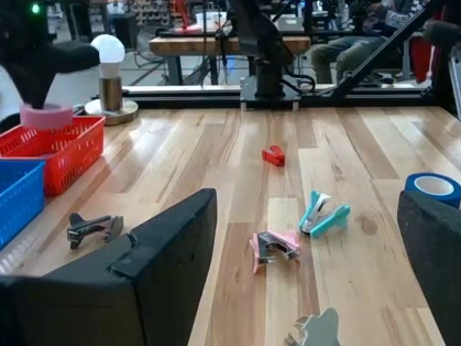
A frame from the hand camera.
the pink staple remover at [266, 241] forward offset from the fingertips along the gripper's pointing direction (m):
0.200
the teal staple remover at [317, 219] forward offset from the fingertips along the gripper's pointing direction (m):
0.244
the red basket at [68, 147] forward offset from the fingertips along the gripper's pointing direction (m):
0.333
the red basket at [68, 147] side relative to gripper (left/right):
left
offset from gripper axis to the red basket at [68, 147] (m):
left: 0.280, down: 0.095
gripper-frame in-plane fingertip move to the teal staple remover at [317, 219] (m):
right: 0.032, down: 0.147
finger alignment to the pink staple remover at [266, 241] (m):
left: 0.021, down: 0.145
